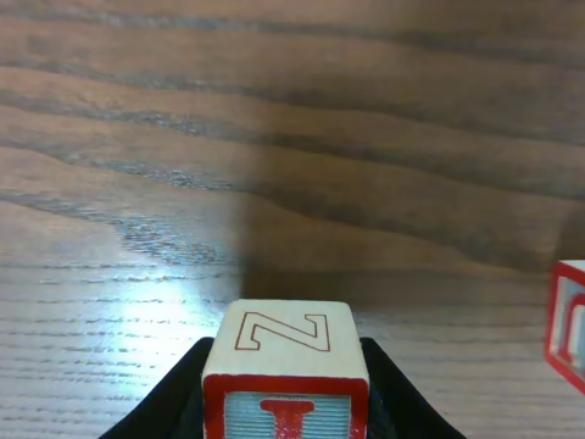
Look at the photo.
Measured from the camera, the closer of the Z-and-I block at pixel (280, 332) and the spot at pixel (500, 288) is the Z-and-I block at pixel (280, 332).
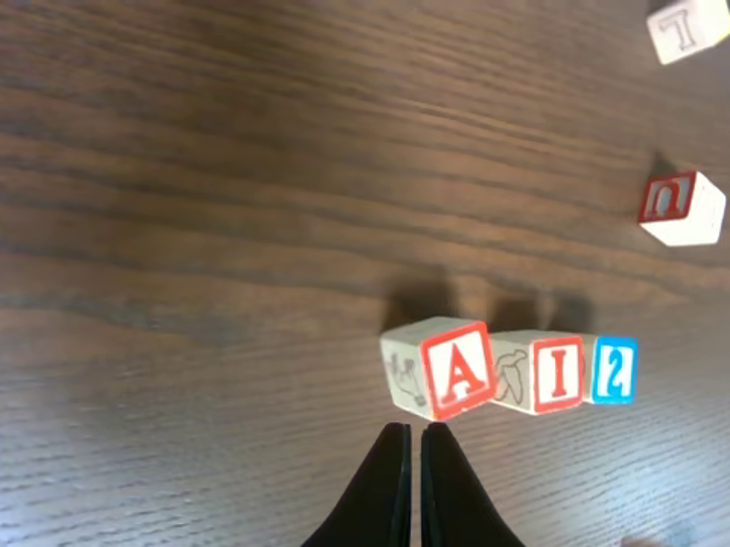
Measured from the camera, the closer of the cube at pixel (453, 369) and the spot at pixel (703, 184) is the cube at pixel (453, 369).
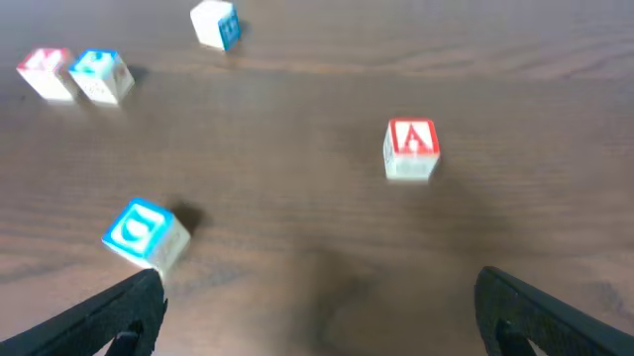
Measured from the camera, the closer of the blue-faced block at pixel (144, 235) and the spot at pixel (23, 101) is the blue-faced block at pixel (144, 235).
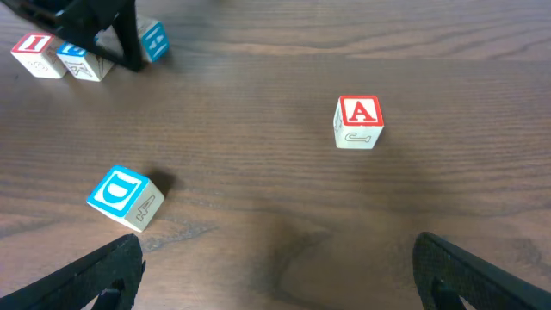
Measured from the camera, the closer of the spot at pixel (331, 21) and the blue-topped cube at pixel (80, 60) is the blue-topped cube at pixel (80, 60).
